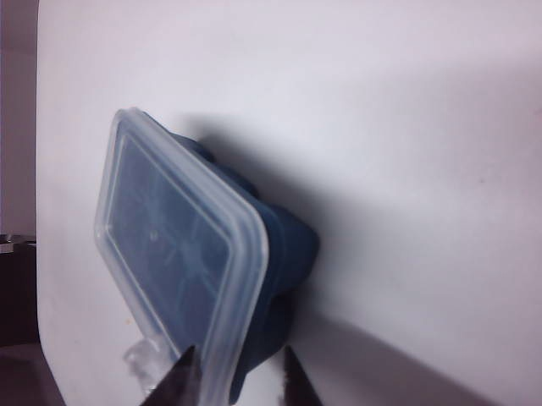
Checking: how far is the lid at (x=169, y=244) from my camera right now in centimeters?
14
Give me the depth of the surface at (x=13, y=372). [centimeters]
211
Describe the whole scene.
A dark blue container with a clear, cloudy lid rests on a plain white surface and casts soft shadows to the right. Blurry dark gripper tips and a small clear piece appear near the bottom edge. A dark area is visible past the surface's edge on the left.
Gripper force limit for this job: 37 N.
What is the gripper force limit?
The gripper force limit is 37 N.
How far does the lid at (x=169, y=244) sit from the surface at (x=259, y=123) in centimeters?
6
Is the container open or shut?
Shut, with its lid on.
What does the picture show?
A dark blue container with a translucent lid sits on a white surface, with gripper tips at the bottom edge.
